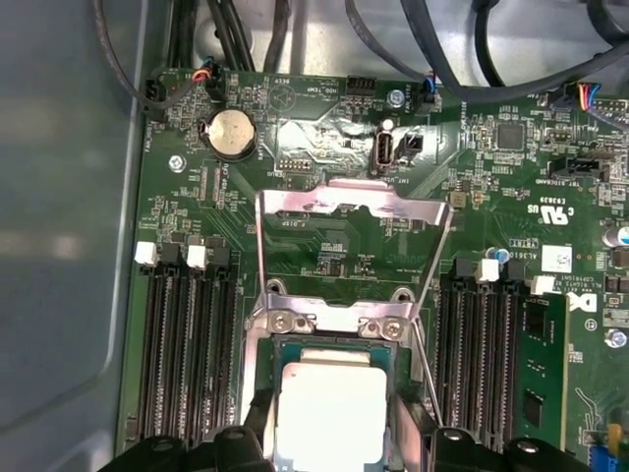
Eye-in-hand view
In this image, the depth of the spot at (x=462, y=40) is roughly 0.189 metres.
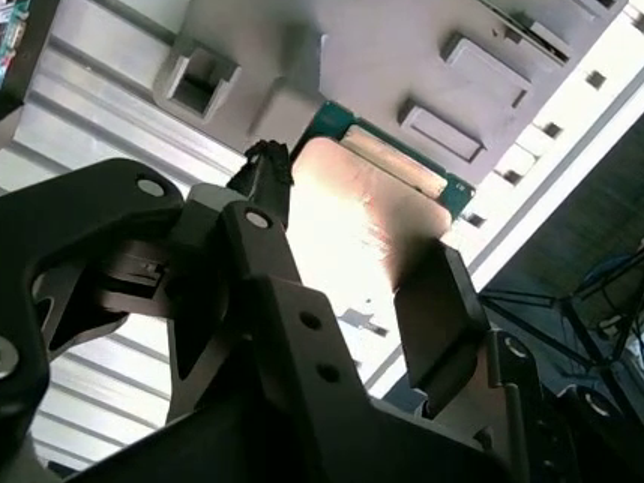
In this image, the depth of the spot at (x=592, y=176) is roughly 1.326 metres.
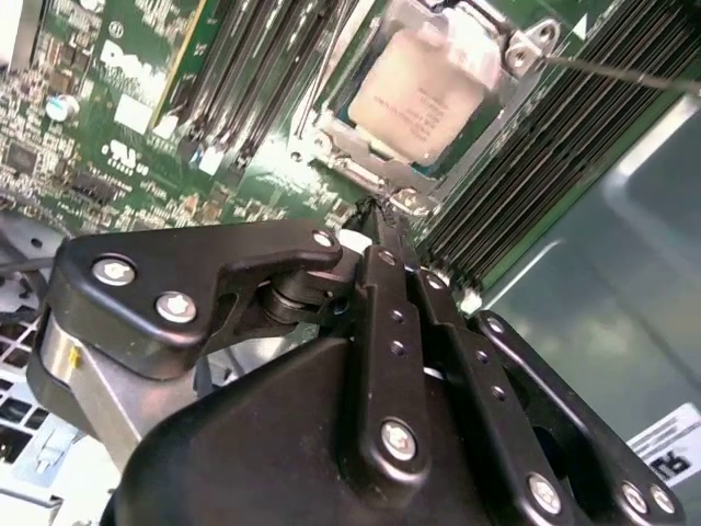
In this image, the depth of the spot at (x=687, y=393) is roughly 0.124 metres.
